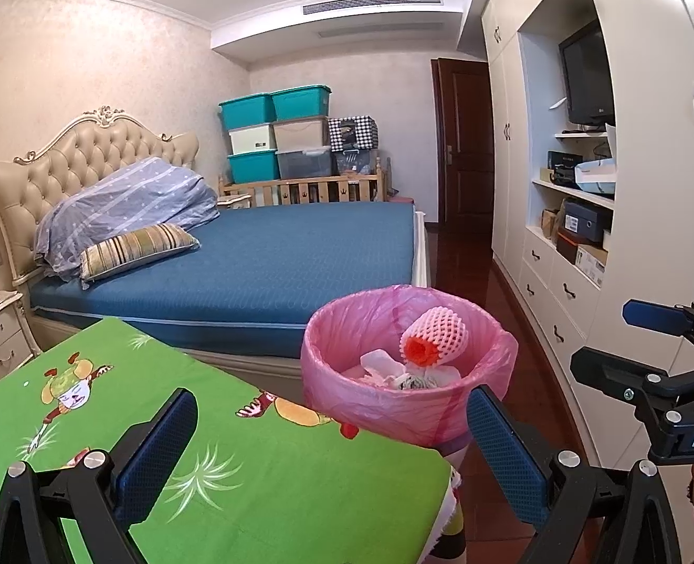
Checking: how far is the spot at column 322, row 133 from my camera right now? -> 2.98 meters.
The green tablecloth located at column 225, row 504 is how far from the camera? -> 0.18 meters.
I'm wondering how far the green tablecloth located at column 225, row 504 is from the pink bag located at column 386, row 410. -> 0.16 meters.
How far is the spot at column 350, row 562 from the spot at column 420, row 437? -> 0.15 meters.
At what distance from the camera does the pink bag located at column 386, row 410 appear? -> 0.26 meters.
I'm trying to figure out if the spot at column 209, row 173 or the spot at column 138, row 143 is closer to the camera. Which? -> The spot at column 138, row 143.
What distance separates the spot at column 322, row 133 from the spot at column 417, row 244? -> 2.04 meters.
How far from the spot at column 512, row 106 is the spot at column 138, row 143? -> 2.75 meters.
